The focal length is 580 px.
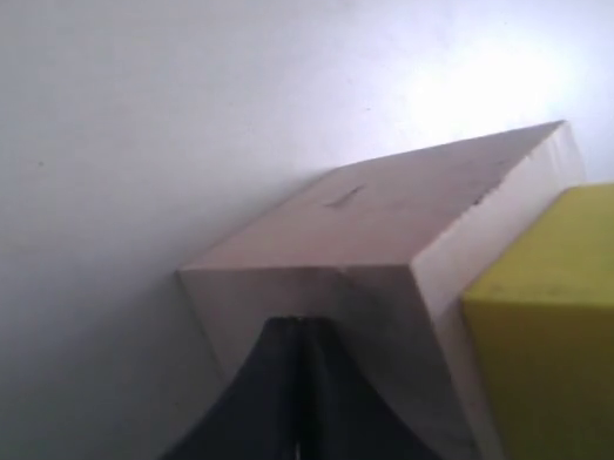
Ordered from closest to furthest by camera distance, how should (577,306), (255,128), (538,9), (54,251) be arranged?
1. (577,306)
2. (54,251)
3. (255,128)
4. (538,9)

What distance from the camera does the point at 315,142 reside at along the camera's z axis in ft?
0.665

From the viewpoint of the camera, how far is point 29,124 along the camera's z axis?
0.137m

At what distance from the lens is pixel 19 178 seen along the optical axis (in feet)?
0.440

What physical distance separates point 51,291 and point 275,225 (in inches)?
2.33

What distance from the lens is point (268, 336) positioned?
0.105 metres

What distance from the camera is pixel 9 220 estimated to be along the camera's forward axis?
132 mm

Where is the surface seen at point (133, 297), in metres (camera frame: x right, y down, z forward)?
(-0.045, 0.018, 0.151)

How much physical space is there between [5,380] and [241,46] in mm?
116

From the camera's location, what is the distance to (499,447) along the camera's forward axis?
108mm

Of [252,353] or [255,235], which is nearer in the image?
[252,353]

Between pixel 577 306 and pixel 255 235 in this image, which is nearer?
pixel 577 306

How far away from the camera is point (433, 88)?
257 mm

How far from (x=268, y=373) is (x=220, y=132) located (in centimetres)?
10.0

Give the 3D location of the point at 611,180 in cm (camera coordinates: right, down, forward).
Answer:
(20.3, -3.4, 39.2)

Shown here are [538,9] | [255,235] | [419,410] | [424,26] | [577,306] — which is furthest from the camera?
[538,9]

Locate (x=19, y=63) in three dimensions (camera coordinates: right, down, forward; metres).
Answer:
(-0.068, -0.039, 0.136)

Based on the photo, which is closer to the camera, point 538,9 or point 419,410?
point 419,410

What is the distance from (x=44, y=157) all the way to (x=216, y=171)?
0.050 m

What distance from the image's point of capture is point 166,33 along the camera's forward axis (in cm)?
16.4

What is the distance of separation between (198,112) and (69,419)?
0.292ft

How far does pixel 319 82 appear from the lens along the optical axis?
0.679 ft

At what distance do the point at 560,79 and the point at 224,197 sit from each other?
26.4cm
